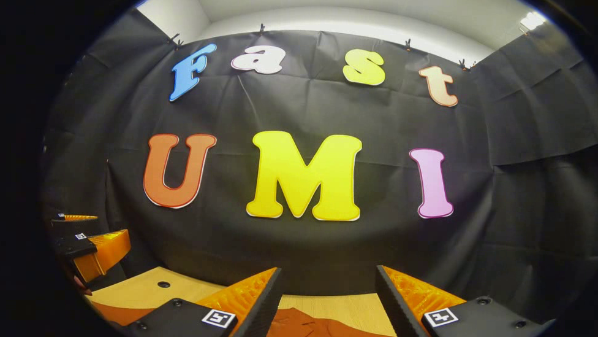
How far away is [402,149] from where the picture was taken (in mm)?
623

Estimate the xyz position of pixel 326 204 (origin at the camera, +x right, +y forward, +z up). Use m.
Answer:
(0.079, 0.564, -0.121)

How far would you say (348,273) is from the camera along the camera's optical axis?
54.6 cm

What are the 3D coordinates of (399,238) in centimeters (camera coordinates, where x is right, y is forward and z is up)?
(32.5, 54.7, -26.1)

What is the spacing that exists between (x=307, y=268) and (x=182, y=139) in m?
0.663

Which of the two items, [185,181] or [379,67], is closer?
[185,181]

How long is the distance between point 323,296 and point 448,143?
832 mm

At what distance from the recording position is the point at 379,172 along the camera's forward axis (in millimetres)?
594

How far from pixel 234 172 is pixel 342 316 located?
603 millimetres

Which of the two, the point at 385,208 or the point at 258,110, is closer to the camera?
the point at 385,208

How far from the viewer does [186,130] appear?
632 millimetres

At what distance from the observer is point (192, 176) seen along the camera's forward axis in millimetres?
593

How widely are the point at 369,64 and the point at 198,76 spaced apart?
0.753 metres

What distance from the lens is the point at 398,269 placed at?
54.3 cm

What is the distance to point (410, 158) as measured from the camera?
613 millimetres

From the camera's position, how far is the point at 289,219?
22.14 inches

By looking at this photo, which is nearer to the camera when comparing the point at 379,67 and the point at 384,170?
the point at 384,170

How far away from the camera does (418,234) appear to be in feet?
1.801

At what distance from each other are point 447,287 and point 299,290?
64.8cm

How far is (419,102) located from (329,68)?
0.418 m

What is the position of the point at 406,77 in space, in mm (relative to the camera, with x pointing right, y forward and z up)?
(477, 727, 503)
